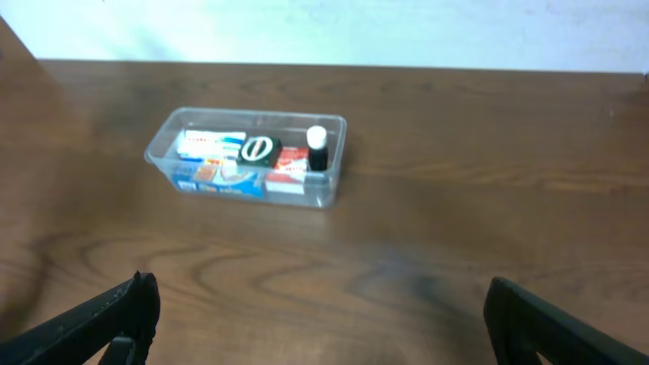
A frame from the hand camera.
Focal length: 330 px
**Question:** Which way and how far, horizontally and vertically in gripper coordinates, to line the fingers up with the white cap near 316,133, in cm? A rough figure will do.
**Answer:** Go 1 cm left and 7 cm down.

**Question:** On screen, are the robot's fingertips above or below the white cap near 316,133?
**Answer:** The robot's fingertips appear below the white cap near 316,133 in the picture.

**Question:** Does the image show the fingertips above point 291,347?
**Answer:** Yes.

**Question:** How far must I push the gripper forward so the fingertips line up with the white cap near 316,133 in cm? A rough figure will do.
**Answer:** It's 41 cm.

